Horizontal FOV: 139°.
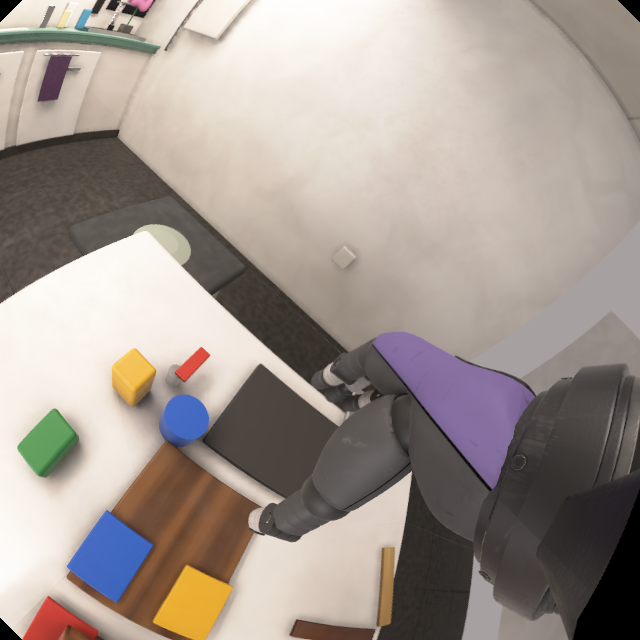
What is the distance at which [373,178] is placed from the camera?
1311 millimetres

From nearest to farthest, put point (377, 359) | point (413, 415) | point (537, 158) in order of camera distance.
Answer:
point (413, 415) < point (377, 359) < point (537, 158)

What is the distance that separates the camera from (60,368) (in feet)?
0.660

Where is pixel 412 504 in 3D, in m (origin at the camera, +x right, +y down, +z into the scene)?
(0.631, 1.258, 1.413)

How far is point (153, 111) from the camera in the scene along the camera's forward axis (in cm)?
136.7

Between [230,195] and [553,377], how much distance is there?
480.7cm

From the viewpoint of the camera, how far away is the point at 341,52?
0.940m

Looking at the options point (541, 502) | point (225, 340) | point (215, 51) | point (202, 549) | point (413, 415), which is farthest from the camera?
point (215, 51)

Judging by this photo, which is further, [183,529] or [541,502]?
[183,529]

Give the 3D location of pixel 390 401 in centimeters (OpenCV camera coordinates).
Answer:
(2.3, 2.7, 8.1)

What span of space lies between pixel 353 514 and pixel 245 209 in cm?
176.1

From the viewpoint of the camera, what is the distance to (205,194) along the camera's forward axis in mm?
1651

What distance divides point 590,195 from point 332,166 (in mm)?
1644

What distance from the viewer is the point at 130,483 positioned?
19.5cm

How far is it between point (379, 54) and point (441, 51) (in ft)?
1.157

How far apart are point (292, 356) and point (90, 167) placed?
209.7cm

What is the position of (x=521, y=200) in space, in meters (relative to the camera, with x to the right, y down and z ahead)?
(1.140, -0.676, 1.076)

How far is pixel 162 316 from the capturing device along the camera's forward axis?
0.346m

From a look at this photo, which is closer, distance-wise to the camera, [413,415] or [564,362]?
[413,415]

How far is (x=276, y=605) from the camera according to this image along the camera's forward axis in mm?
186

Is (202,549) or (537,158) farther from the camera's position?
(537,158)

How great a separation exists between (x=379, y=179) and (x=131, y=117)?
227.2 centimetres

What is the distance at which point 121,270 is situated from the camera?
33.1 centimetres
